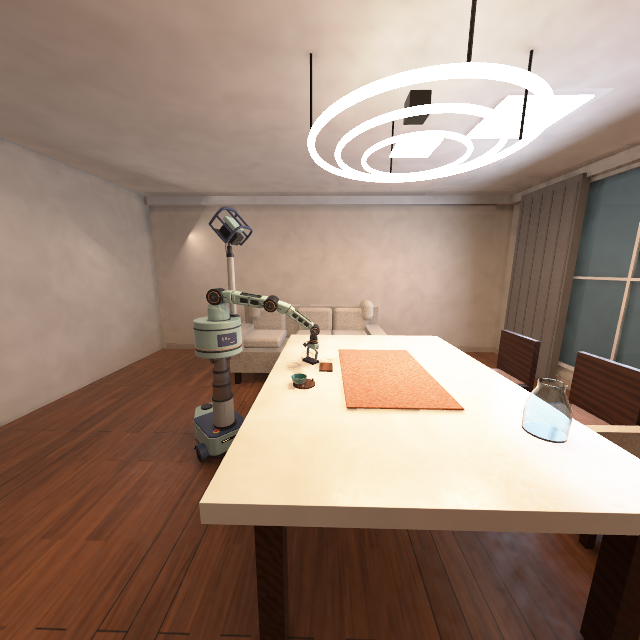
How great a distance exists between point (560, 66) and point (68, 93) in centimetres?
323.7

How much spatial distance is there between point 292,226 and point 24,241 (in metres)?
3.275

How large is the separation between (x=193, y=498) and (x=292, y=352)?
4.049 ft

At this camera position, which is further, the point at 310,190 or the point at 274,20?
the point at 310,190

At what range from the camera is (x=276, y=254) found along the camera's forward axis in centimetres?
472.7

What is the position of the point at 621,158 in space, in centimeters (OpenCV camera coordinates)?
(308.0, -165.0, 274.0)

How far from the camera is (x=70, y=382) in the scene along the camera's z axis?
10.686ft

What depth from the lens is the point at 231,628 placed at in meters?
1.131

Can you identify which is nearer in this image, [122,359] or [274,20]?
[274,20]

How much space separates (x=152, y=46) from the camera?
4.878 feet

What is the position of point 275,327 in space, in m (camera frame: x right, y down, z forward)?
(-0.665, 0.112, 4.006)

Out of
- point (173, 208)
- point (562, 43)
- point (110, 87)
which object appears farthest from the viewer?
point (173, 208)

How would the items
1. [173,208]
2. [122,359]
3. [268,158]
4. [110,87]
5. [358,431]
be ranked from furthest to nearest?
[173,208]
[122,359]
[268,158]
[110,87]
[358,431]

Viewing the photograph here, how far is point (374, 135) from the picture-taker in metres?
2.465

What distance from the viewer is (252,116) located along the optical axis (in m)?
2.165

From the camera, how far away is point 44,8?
1272 mm

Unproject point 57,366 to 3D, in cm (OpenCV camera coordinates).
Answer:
(-303.2, 53.7, 309.8)

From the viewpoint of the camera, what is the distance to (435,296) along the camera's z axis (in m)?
4.794

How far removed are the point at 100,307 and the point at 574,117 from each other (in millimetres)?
5485

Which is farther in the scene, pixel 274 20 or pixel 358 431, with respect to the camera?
pixel 274 20

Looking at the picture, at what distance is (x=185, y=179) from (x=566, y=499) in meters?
4.625

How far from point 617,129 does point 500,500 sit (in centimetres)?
336.4

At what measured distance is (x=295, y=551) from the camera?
144.1cm
